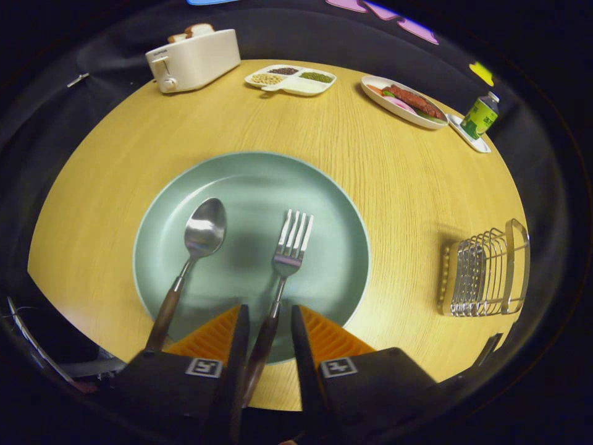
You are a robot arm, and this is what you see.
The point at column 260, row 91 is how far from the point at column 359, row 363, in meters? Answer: 0.43 meters
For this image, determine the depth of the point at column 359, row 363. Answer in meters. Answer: 0.06 meters
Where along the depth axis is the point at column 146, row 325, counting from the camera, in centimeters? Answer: 14 centimeters
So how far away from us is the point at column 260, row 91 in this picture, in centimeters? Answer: 30 centimeters
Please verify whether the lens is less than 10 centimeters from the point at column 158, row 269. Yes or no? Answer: no
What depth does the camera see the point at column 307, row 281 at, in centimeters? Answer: 17 centimeters
